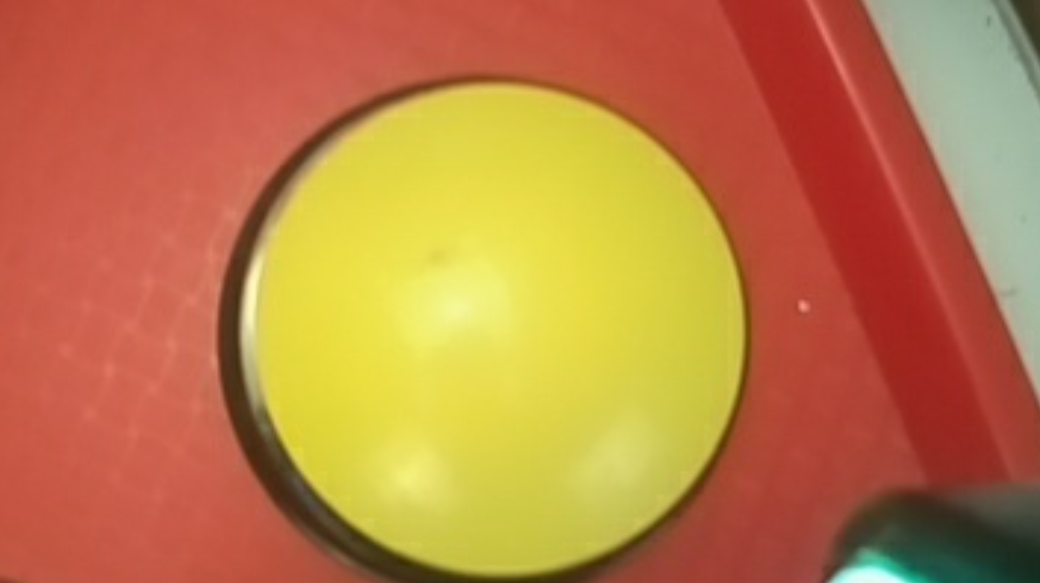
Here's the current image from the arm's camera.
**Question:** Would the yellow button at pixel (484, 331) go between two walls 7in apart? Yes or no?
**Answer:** Yes.

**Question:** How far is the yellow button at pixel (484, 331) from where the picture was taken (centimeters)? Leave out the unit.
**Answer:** 13.2

